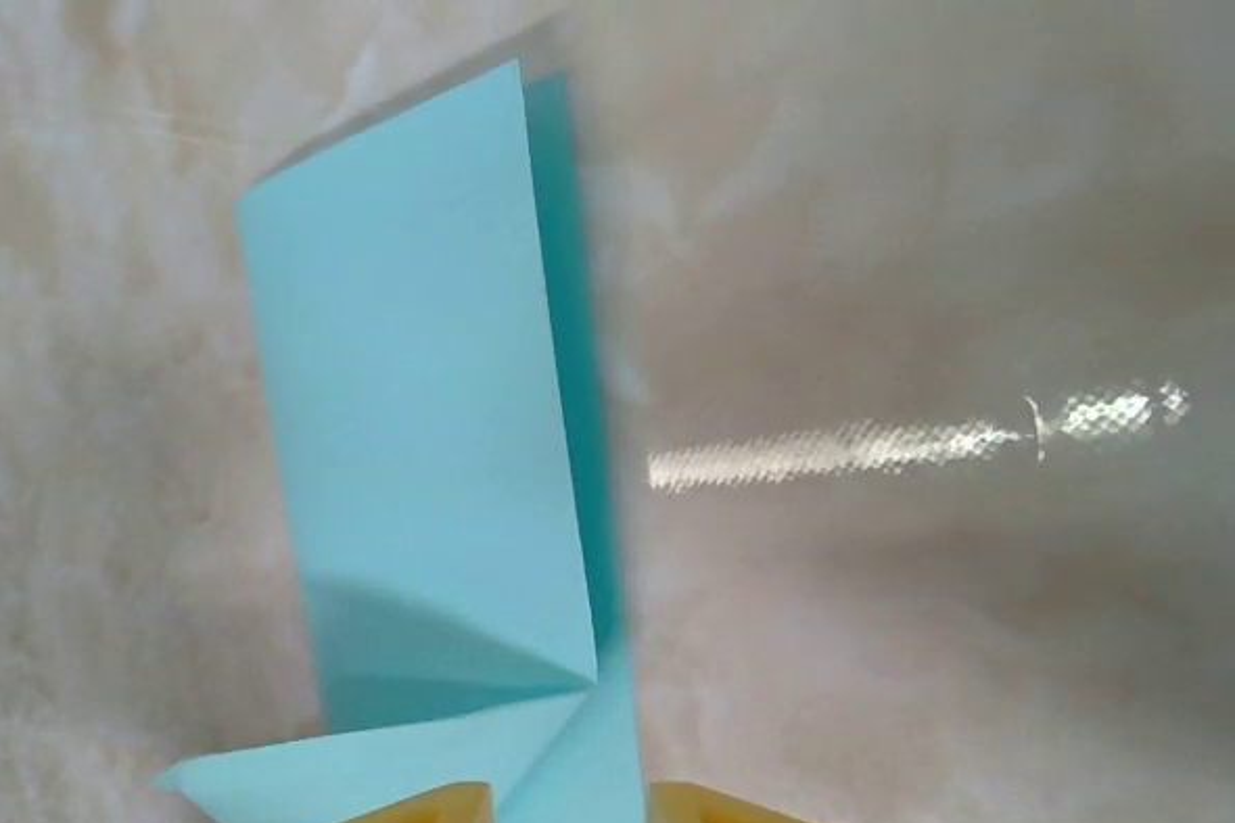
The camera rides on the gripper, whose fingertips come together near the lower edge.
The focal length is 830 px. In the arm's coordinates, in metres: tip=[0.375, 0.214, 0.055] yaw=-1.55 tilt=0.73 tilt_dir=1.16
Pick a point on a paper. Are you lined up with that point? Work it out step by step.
Paper: at (423, 418)
Where the gripper would land if it went straight down: (756, 697)
Offset right in the picture ≈ -0.072 m
Offset up in the picture ≈ 0.042 m
Picture right, in the arm's axes = (cos(yaw), sin(yaw)) = (cos(-1.55), sin(-1.55)) = (0.021, -1.000)
Picture up, in the arm's axes = (-sin(yaw), cos(yaw)) = (1.000, 0.021)
Move = offset right × picture right + offset up × picture up = -0.072 × (0.021, -1.000) + 0.042 × (1.000, 0.021) = (0.040, 0.073) m
Target = tip + move = (0.375, 0.214) + (0.040, 0.073) = (0.415, 0.287) m
Length of the move = √(0.040² + 0.073²) = 0.083 m
Lined up (within 0.02 m)? 0.083 ≥ 0.02, so no
